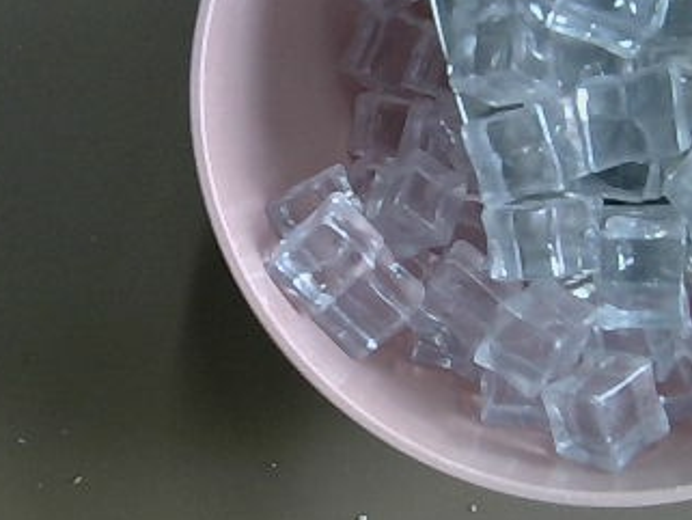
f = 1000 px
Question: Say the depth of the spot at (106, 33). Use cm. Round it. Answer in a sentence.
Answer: From where the picture was taken, the spot at (106, 33) is about 36 centimeters away.

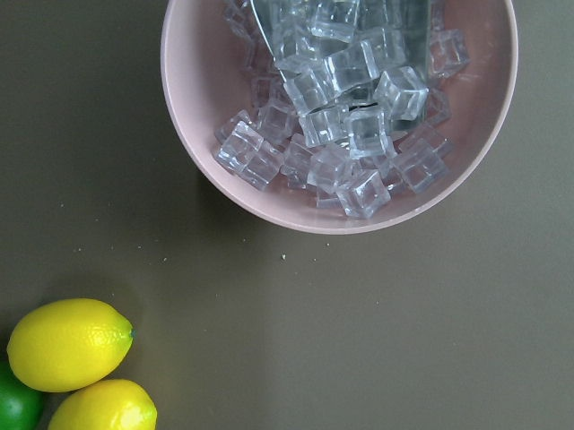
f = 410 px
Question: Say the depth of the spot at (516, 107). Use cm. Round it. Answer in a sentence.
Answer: From where the picture was taken, the spot at (516, 107) is about 33 centimeters away.

